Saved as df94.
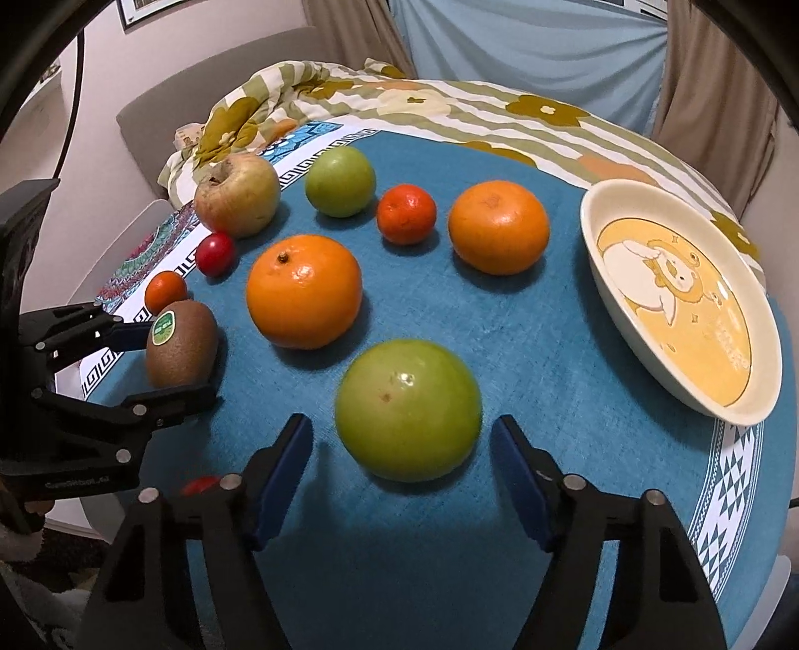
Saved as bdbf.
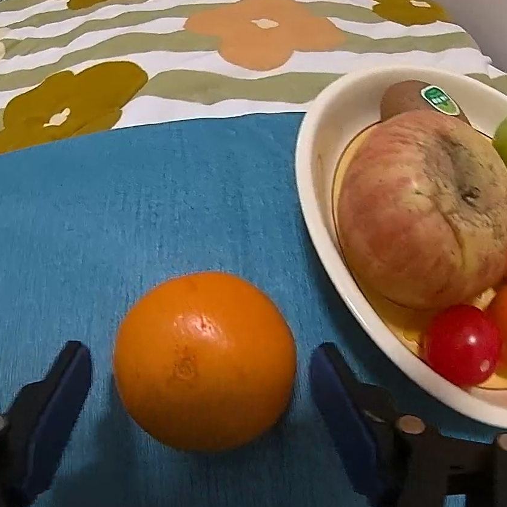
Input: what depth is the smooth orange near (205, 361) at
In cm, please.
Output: roughly 9.7 centimeters
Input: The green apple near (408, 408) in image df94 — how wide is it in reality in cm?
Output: roughly 4.8 centimeters
